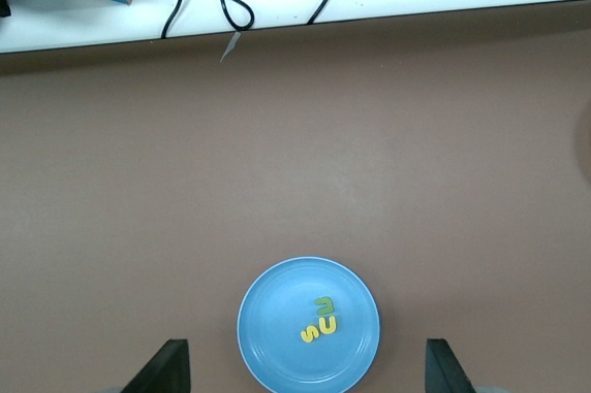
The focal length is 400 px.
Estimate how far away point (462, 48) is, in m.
0.621
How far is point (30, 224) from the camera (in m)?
0.604
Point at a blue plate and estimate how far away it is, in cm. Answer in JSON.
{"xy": [308, 315], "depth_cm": 57.4}
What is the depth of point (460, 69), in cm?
61.7
